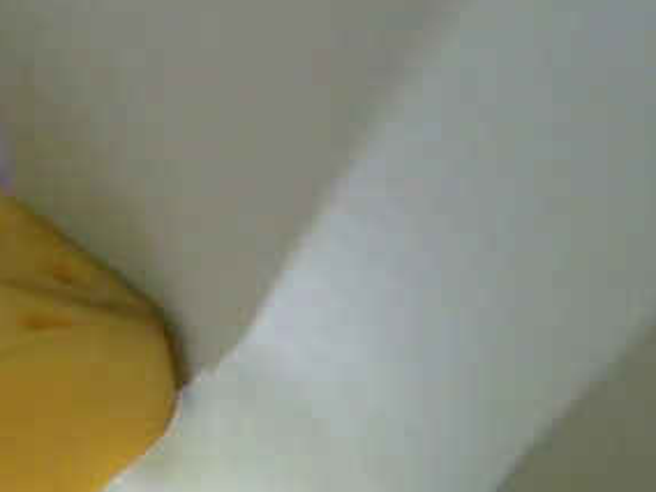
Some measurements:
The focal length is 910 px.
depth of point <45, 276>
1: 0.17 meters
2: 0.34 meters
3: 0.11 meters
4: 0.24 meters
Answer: 3
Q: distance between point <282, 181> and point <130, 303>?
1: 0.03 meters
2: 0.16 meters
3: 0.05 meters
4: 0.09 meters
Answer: 1
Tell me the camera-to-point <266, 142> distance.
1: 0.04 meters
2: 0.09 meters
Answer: 2
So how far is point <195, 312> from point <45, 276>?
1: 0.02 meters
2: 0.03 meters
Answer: 1
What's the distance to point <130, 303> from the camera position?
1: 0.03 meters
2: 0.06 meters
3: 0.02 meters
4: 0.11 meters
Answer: 4
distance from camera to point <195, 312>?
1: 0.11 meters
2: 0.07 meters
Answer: 1
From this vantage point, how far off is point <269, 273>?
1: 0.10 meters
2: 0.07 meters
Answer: 1
